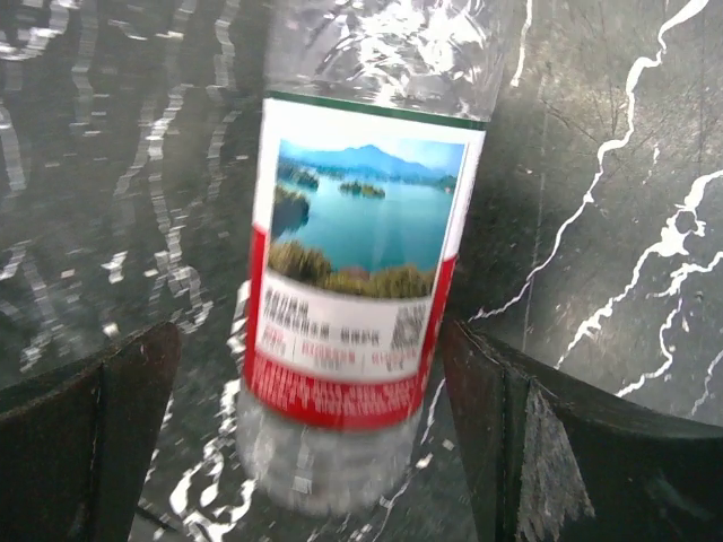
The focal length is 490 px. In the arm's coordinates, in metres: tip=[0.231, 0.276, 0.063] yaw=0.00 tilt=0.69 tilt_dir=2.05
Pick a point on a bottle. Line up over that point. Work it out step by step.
Bottle: at (383, 67)
Going straight down, the gripper lands at: (309, 332)
Gap right in the picture ≈ 0.010 m
Gap up in the picture ≈ 0.080 m
Picture right, in the arm's axes = (cos(yaw), sin(yaw)) = (cos(0.00), sin(0.00)) = (1.000, 0.000)
Picture up, in the arm's axes = (-sin(yaw), cos(yaw)) = (0.000, 1.000)
Move = gap right * picture right + gap up * picture up = 0.010 * (1.000, 0.000) + 0.080 * (0.000, 1.000) = (0.010, 0.080) m
Goal = tip + move = (0.231, 0.276) + (0.010, 0.080) = (0.241, 0.356) m
Distance to move = sqrt(0.010^2 + 0.080^2) = 0.081 m
Lined up already (within 0.02 m)? 0.081 >= 0.02, so no
